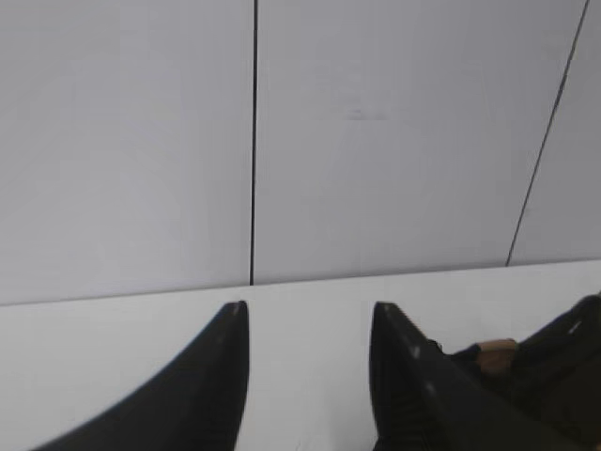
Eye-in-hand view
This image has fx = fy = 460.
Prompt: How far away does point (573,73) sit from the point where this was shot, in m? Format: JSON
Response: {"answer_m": 0.574}

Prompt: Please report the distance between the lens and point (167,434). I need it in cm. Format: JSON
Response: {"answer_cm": 6.4}

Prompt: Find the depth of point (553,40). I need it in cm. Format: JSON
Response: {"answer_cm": 54.7}

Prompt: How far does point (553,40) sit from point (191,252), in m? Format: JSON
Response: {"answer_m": 0.509}

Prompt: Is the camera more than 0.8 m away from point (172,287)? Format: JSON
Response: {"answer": false}

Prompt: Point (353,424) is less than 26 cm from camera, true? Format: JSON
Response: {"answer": false}

